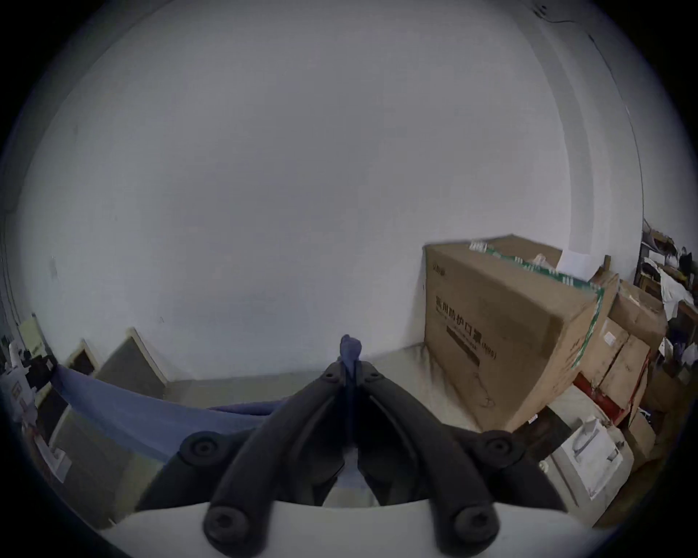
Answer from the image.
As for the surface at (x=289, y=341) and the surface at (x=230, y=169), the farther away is the surface at (x=289, y=341).
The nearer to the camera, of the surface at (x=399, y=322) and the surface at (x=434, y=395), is the surface at (x=434, y=395).
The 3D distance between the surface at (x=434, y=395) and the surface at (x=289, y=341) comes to six hundred twenty-seven millimetres.
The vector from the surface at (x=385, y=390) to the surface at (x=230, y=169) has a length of seven hundred seventy-five millimetres.
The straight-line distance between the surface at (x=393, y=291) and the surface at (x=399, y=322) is one hundred sixty-one millimetres.
